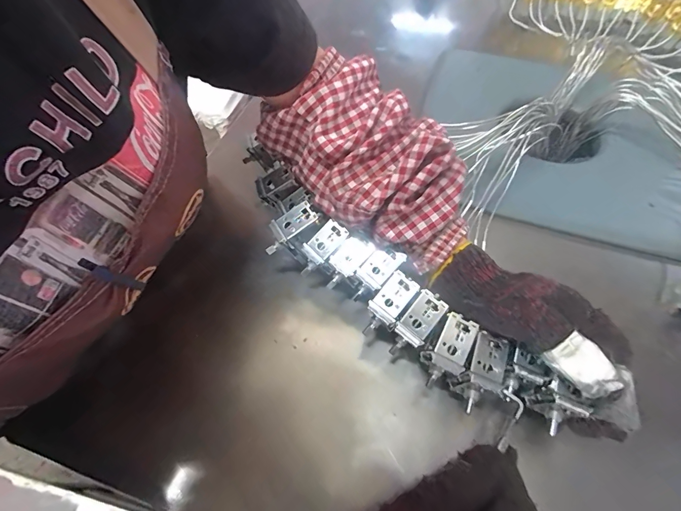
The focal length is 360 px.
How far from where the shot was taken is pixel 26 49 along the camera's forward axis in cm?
15.5

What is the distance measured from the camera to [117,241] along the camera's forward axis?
219mm

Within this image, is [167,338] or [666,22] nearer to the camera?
[167,338]

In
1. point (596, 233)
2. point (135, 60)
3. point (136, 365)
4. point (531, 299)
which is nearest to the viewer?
point (135, 60)

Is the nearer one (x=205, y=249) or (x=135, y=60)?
(x=135, y=60)

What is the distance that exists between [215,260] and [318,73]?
0.248 m

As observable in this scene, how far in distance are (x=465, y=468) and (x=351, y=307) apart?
0.159 metres

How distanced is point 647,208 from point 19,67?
536 mm

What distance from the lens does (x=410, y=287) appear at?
28.1cm

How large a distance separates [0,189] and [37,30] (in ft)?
0.237

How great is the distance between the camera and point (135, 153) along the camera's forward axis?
20.0 cm

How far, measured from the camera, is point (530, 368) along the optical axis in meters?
0.251

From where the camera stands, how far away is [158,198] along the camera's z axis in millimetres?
224

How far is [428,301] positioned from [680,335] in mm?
272

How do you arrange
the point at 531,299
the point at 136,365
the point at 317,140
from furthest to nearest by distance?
the point at 136,365 > the point at 317,140 > the point at 531,299

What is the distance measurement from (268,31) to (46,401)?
327 millimetres

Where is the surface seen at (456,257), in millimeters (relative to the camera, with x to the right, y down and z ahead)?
(90, 2, 281)

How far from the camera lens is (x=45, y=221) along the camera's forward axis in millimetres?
192

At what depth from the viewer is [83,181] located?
196 millimetres

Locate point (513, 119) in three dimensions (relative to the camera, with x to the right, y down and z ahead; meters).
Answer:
(0.182, -0.143, 0.385)

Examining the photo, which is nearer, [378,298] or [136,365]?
[378,298]

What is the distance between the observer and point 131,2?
19.3 cm

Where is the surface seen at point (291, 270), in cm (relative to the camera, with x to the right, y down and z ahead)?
(-4.9, 1.5, 35.8)
